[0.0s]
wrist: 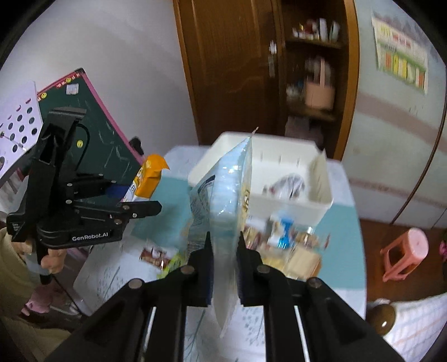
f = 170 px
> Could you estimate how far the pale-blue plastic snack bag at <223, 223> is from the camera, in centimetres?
About 10cm from the camera.
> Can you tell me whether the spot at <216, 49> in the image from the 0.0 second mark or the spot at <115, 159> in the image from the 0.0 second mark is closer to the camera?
The spot at <115, 159> in the image from the 0.0 second mark.
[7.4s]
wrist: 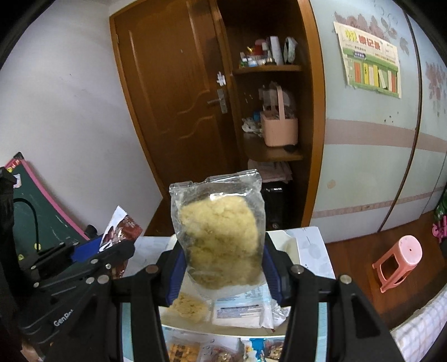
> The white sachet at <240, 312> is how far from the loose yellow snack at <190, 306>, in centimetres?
My estimate is 11cm.
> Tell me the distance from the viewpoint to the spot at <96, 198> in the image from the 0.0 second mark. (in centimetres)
It's 56cm away.
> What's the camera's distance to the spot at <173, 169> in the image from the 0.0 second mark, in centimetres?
Its depth is about 56cm.
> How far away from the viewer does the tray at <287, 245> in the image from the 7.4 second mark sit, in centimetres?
Depth: 39cm.
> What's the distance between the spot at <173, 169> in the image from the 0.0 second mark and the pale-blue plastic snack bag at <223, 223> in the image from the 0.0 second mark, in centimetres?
Roughly 50cm in a straight line.
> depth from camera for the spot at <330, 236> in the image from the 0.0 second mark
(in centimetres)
Roughly 32cm.
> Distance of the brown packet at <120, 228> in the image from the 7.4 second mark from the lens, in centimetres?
Roughly 15cm from the viewpoint.
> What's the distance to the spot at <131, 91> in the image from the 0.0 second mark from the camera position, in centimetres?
Estimated at 86cm.
